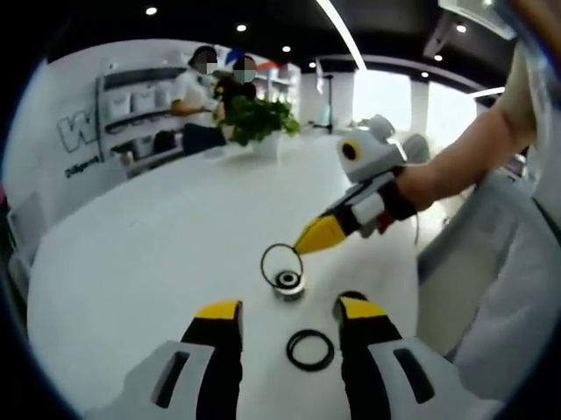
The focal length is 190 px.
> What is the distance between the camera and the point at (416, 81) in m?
about 3.042 m
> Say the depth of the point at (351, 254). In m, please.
about 0.279 m
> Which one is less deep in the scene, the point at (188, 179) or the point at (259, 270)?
the point at (259, 270)
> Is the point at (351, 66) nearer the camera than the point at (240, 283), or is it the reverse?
the point at (240, 283)
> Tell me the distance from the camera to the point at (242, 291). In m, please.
about 0.222 m
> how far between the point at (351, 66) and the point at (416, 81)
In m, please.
about 1.855 m
